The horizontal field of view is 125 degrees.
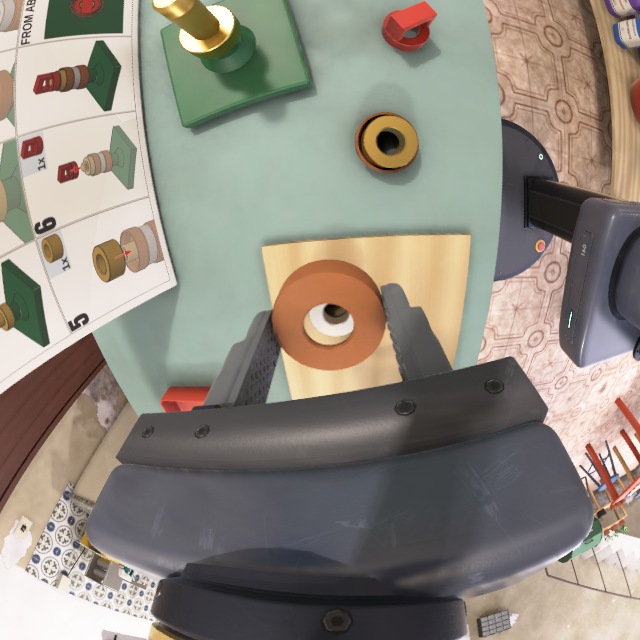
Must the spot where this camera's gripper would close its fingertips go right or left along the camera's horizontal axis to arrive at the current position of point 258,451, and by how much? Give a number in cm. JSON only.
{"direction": "left", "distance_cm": 1.8}

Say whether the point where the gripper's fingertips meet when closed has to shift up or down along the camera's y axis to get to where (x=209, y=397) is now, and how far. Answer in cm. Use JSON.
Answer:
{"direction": "down", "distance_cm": 3.2}

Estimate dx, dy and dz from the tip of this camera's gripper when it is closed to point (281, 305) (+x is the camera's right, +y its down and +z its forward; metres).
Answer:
(-0.023, -0.004, -0.017)

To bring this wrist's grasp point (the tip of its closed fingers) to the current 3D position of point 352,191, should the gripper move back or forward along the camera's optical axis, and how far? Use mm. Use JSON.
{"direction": "forward", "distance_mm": 108}

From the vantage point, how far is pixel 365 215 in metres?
0.276

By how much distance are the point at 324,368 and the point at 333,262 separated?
0.057 m

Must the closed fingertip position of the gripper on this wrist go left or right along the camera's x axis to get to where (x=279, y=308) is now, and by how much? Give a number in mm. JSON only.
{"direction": "left", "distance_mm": 25}

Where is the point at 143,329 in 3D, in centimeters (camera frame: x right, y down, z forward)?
(-24.8, 1.3, 36.0)

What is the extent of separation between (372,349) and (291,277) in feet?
0.180

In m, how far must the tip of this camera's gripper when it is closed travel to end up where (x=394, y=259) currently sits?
0.161

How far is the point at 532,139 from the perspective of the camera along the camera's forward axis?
654mm

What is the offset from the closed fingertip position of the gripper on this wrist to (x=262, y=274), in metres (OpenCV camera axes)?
(-0.068, -0.046, 0.157)

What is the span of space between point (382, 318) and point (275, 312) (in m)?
0.052

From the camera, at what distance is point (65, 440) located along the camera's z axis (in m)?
1.037

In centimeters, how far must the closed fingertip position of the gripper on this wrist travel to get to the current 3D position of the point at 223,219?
19.4

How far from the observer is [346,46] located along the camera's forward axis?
0.619ft

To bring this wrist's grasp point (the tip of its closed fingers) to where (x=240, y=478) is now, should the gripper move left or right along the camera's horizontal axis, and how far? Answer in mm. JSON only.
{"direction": "left", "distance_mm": 21}

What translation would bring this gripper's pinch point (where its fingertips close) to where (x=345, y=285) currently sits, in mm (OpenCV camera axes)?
(7, -12, -24)

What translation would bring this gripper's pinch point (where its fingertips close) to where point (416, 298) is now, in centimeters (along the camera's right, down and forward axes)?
(10.1, -2.0, 15.3)

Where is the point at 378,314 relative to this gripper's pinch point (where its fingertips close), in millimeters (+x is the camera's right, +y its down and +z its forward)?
(23, 1, -18)
